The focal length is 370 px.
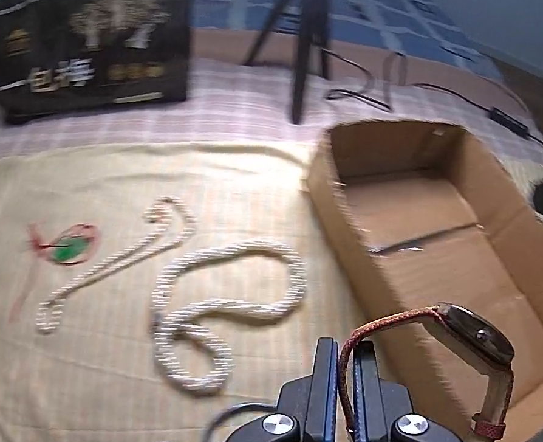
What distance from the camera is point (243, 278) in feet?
0.879

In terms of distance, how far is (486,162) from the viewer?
1.021 ft

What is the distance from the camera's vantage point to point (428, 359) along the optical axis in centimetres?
18.0

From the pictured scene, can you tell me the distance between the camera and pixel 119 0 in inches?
11.38

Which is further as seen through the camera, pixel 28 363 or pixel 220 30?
pixel 220 30

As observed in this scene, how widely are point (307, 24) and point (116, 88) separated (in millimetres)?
204

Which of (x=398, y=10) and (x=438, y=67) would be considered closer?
(x=438, y=67)

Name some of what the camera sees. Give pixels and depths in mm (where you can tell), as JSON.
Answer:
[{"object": "black printed bag", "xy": [88, 42], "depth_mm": 313}, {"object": "wristwatch", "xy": [474, 340], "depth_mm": 102}, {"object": "thick pearl rope necklace", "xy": [231, 310]}, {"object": "thin pearl necklace", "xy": [122, 261]}, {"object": "open cardboard box", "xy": [341, 213], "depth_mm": 243}]

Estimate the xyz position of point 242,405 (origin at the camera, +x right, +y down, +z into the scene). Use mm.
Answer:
(-22, 112, 212)

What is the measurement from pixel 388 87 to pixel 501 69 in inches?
62.54

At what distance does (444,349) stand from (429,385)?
0.067 meters

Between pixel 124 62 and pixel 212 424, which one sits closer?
pixel 212 424

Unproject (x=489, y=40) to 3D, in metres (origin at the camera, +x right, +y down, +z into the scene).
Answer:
(1.079, -0.989, 1.559)

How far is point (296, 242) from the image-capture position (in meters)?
0.292

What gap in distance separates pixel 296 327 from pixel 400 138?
7.60 inches

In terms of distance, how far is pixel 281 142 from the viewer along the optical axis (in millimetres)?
363

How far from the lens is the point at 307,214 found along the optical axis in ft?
1.017

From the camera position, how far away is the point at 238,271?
0.271 meters
